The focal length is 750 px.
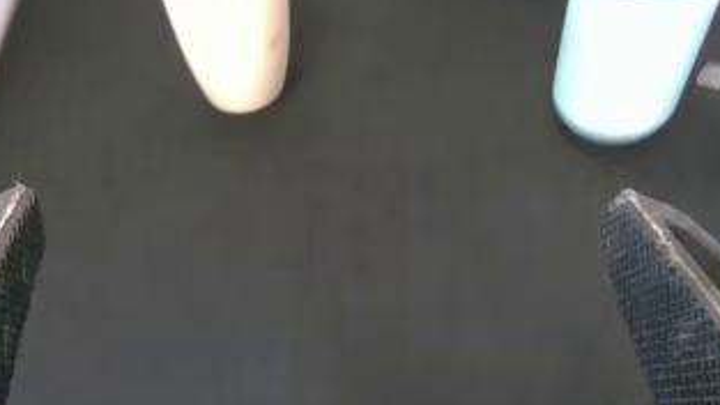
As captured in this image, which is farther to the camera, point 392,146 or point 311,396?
point 392,146

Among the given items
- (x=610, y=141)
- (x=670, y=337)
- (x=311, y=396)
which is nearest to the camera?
(x=670, y=337)

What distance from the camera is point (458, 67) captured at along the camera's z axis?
0.51m

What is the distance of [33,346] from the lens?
37.0 centimetres

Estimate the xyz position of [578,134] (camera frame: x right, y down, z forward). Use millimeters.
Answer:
(124, -38, 455)

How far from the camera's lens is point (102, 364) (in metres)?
0.36

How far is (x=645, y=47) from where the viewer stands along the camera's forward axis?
387 mm

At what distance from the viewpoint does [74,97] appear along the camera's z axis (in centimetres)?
51.2

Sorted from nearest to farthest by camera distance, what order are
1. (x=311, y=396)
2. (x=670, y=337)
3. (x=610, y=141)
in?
(x=670, y=337) → (x=311, y=396) → (x=610, y=141)

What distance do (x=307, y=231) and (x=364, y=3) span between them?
0.22 meters

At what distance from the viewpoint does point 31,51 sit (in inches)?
21.85

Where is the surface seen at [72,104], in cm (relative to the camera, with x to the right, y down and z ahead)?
(-20.3, -7.0, 50.6)

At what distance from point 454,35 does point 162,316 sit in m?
0.28

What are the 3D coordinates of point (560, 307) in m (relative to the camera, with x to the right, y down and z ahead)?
(0.096, 0.051, 0.376)

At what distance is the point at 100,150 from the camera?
472 mm

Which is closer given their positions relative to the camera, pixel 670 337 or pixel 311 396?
pixel 670 337

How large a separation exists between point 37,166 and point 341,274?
221mm

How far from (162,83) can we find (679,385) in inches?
18.19

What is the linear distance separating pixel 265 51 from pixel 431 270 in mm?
169

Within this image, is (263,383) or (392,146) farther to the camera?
(392,146)

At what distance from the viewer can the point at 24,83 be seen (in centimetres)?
52.7

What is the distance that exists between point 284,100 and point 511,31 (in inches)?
6.34

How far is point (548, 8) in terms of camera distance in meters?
0.54
